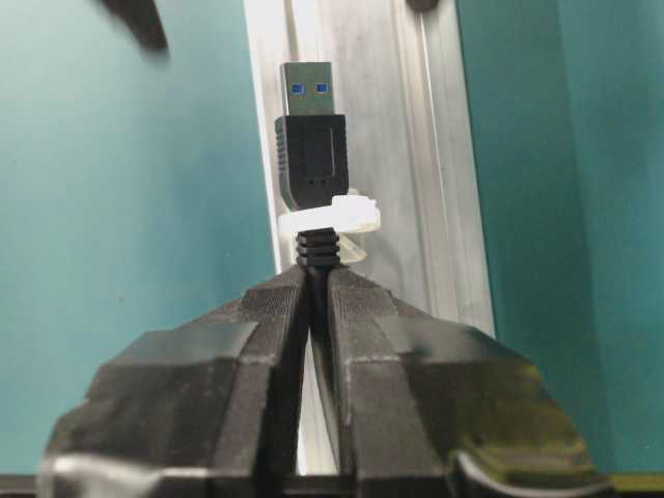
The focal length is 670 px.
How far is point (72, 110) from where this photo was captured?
20.7 cm

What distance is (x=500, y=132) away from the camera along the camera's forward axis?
0.720ft

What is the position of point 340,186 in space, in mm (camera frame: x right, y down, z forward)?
(3, -17, 153)

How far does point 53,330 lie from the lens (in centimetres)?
20.7

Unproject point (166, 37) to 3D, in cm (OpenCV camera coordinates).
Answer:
(-5.0, -6.9, 20.9)

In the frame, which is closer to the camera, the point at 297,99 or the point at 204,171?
the point at 297,99

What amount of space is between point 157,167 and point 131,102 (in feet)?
0.071

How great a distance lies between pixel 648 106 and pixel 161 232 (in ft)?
0.539

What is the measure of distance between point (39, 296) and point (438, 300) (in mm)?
121

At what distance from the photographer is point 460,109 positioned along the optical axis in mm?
198

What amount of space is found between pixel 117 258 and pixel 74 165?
32 millimetres

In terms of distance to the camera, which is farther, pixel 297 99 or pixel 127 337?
pixel 127 337

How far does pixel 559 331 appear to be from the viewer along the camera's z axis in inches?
8.68

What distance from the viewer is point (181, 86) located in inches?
8.25

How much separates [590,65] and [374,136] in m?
0.080

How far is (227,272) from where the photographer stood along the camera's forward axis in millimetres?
211

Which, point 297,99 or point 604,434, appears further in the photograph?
point 604,434

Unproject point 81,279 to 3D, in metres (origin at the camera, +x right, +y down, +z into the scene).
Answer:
(-0.076, 0.006, 0.207)

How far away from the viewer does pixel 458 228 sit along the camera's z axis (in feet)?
0.649

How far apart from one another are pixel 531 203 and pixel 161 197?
0.389 feet

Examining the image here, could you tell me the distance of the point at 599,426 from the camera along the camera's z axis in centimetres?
22.1
